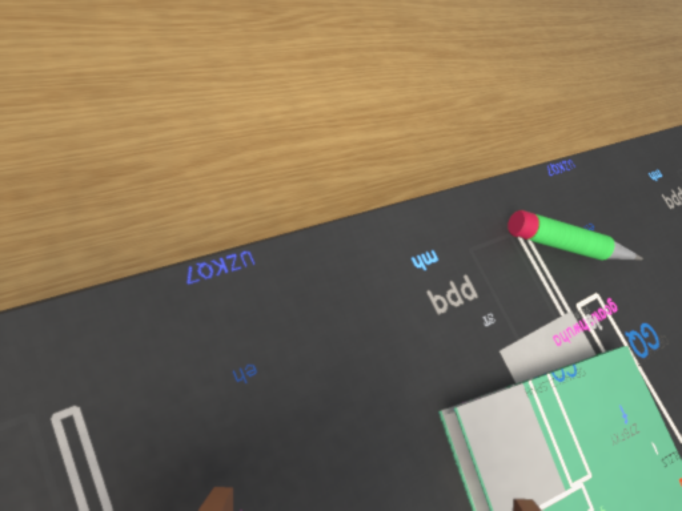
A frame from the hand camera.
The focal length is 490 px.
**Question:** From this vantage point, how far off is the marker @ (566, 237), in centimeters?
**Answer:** It's about 29.5cm away.

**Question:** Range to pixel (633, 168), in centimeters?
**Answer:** The depth is 38.3cm.

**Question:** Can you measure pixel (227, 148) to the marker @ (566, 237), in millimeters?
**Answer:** Around 995mm.

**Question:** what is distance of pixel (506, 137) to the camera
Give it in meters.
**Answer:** Roughly 1.632m.

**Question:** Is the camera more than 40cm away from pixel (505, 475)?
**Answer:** No

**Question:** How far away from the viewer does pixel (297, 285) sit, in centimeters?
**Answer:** Maybe 22.5cm.

